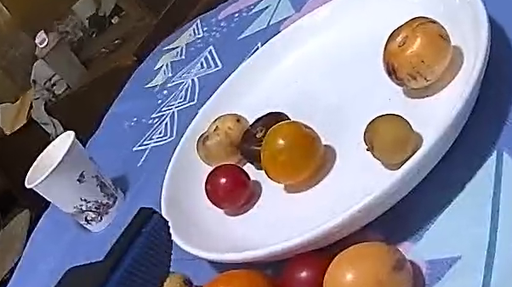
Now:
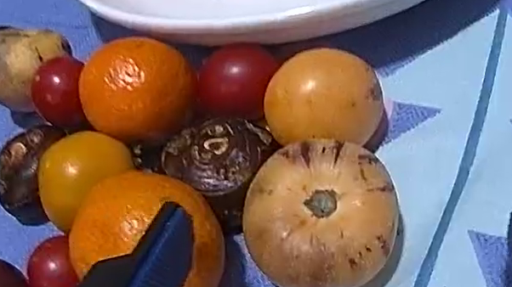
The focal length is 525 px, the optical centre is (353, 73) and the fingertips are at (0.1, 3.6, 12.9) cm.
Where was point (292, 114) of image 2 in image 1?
out of view
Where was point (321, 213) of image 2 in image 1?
out of view
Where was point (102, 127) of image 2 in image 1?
out of view
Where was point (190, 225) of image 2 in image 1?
out of view
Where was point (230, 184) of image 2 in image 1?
out of view
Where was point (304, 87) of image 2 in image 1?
[345, 280]
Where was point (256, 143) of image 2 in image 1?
out of view
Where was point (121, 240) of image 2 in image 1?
out of view
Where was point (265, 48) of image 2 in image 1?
[321, 252]
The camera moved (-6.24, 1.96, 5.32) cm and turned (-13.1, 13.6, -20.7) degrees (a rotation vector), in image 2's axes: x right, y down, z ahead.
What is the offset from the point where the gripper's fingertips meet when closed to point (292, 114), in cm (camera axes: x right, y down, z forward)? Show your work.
Match in image 1: out of view, so can't triangulate
Estimated depth ~ 16.6 cm
Right of the camera = (x - centre x) * depth / focal length = (292 - 353) * 16.6 / 525 = -1.9 cm
Down from the camera = (y - centre y) * depth / focal length = (114 - 73) * 16.6 / 525 = 1.3 cm
Offset = (right, down, depth) - fingertips = (-1.9, 1.3, 16.6) - (0.1, 3.6, 12.9) = (-2.0, -2.3, 3.7) cm
If I closed now, would that point be between the fingertips? no
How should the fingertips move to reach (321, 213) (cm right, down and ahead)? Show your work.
Match in image 1: out of view, so can't triangulate
Estimated depth ~ 13.8 cm
Right of the camera = (x - centre x) * depth / focal length = (321 - 353) * 13.8 / 525 = -0.8 cm
Down from the camera = (y - centre y) * depth / focal length = (213 - 73) * 13.8 / 525 = 3.7 cm
Offset = (right, down, depth) - fingertips = (-0.8, 3.7, 13.8) - (0.1, 3.6, 12.9) = (-0.9, 0.1, 0.9) cm
If I closed now, would that point be between the fingertips? maybe
